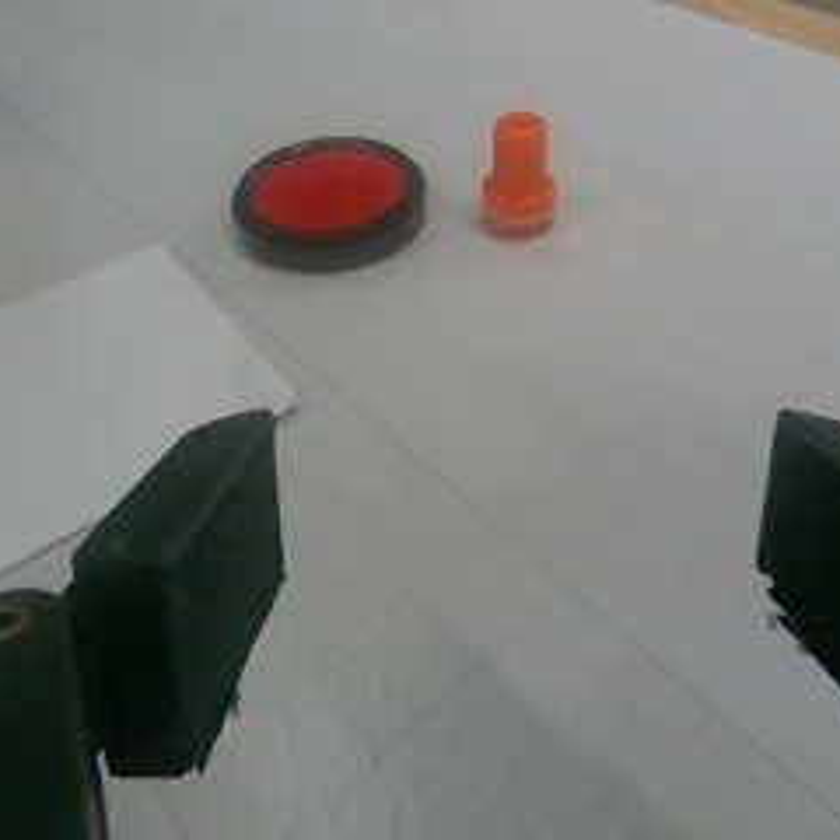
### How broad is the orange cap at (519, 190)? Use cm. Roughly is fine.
2 centimetres

